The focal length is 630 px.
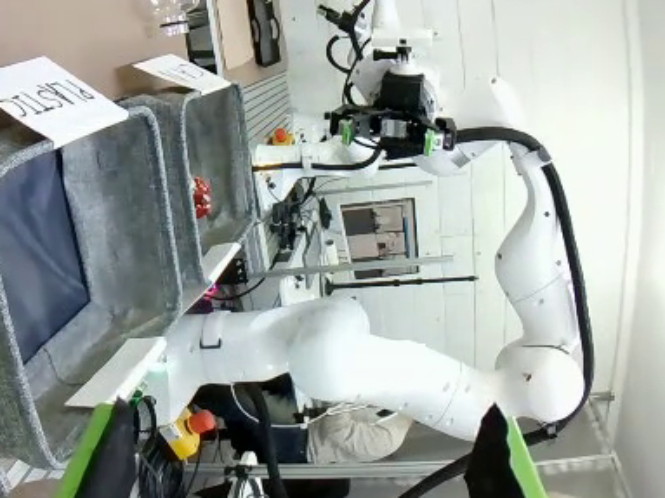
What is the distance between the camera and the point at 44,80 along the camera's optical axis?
45.9cm

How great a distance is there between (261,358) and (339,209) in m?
2.630

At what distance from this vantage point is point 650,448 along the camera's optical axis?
392.6cm

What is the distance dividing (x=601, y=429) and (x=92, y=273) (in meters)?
4.796

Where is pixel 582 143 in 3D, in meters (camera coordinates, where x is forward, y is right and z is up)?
(3.798, 1.611, 0.677)

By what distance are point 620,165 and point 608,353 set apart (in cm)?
141.2

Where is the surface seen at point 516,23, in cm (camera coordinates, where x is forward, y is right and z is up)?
(355.0, 113.5, 135.6)

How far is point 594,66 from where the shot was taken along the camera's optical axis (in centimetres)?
361.2

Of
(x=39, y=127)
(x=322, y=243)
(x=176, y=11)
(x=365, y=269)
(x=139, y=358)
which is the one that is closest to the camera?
(x=39, y=127)

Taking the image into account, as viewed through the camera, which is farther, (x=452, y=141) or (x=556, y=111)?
(x=556, y=111)

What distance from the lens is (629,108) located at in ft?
12.094

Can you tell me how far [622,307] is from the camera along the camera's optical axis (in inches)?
165.49

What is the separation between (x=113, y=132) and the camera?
57.8 centimetres

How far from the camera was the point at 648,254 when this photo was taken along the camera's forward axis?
12.764ft

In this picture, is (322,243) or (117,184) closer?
(117,184)

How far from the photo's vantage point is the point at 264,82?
7.854 feet

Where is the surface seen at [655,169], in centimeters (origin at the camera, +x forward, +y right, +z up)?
(367.9, 208.7, 51.7)

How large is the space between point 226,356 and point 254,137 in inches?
53.00

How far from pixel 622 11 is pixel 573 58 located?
1.522 feet

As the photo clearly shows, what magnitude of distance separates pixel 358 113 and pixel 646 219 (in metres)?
3.722

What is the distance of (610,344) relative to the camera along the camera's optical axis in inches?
170.07

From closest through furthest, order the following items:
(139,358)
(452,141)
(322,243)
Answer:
1. (139,358)
2. (452,141)
3. (322,243)

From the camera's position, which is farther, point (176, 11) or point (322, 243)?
point (322, 243)
